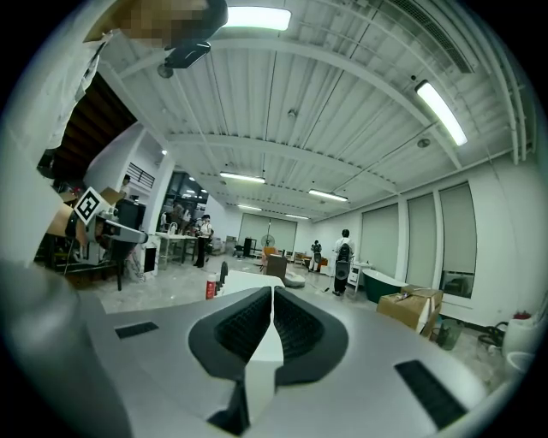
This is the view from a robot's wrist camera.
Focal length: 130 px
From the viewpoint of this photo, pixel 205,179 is 3.94 meters away.
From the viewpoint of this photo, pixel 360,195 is 3.61 meters away.
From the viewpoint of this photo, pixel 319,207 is 5.00 meters away.
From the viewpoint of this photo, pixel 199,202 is 5.08 meters away.
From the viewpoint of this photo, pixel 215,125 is 1.88 meters away.
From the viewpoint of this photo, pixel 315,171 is 2.96 meters away.
